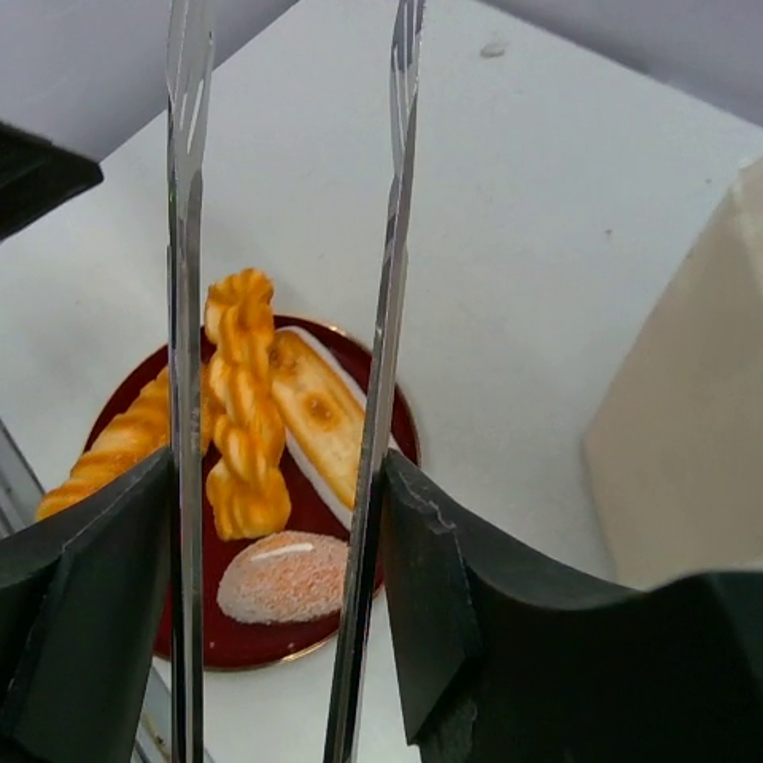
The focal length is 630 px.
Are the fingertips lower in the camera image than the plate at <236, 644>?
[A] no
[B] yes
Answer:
A
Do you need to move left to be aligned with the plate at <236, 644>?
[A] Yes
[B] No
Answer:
A
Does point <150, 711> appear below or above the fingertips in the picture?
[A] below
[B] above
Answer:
A
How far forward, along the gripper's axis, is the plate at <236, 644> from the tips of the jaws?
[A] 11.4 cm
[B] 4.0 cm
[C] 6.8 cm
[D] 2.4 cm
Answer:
C
